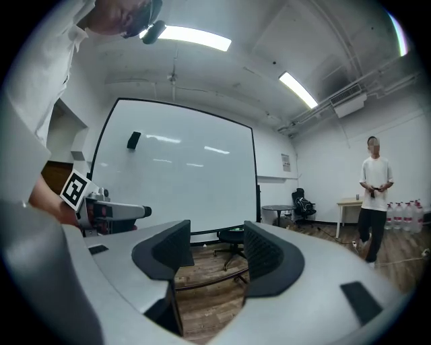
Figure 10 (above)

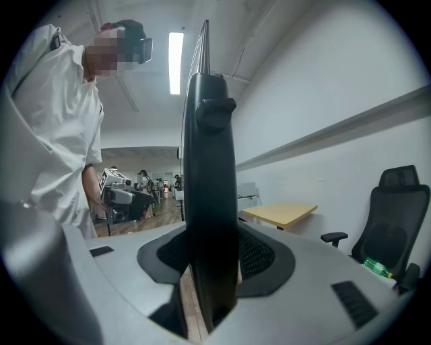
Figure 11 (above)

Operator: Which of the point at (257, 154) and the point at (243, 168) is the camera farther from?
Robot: point at (243, 168)
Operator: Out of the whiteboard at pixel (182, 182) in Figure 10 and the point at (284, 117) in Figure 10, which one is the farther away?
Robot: point at (284, 117) in Figure 10
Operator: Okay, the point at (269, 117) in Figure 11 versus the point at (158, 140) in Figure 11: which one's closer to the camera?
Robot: point at (269, 117) in Figure 11
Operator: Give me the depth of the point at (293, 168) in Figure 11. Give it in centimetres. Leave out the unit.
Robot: 122
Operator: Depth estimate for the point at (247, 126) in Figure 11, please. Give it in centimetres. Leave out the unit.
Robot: 214
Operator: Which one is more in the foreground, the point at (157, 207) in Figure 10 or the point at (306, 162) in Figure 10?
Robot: point at (157, 207) in Figure 10
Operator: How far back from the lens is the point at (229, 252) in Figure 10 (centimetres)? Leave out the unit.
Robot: 159
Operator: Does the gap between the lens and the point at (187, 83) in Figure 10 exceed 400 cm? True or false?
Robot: False
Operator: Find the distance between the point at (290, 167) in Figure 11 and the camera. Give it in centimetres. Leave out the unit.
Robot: 126
